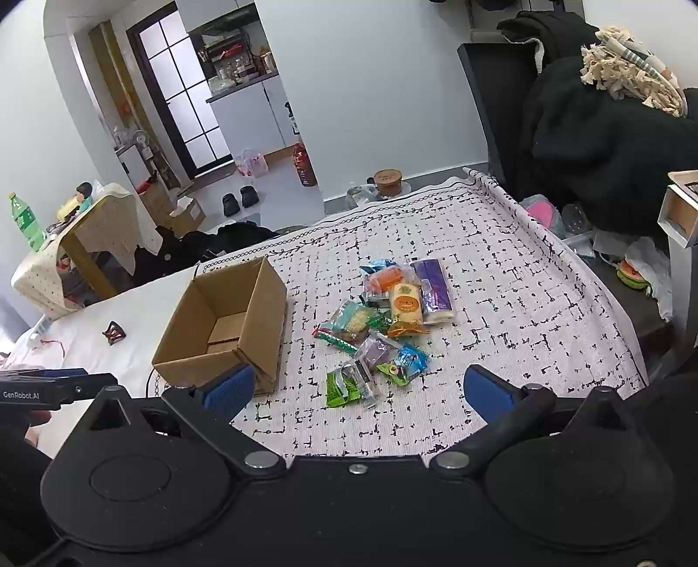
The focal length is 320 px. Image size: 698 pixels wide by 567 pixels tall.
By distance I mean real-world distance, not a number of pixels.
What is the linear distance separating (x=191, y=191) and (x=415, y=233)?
9.914 feet

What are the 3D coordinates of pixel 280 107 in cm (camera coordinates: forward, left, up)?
(236.0, 64.4, 149.5)

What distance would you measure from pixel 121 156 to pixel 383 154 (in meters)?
2.410

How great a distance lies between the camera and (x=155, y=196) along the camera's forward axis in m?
1.866

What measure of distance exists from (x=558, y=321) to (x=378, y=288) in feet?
0.853

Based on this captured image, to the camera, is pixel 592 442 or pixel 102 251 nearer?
pixel 592 442

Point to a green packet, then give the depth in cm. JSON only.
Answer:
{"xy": [345, 386], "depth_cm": 37.8}

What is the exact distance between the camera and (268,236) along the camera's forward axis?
144.6 centimetres

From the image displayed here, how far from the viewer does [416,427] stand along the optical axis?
1.112 feet

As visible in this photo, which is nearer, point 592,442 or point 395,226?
point 592,442

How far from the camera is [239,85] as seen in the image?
2.180 m

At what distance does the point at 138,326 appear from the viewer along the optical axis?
0.661 meters

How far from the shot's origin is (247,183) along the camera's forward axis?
245.9cm

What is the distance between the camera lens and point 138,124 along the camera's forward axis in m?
2.482

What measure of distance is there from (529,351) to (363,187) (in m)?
1.328

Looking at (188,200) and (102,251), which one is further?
(188,200)

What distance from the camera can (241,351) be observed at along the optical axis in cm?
37.1

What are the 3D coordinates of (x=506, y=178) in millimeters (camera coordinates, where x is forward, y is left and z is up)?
(527, -270, 199)
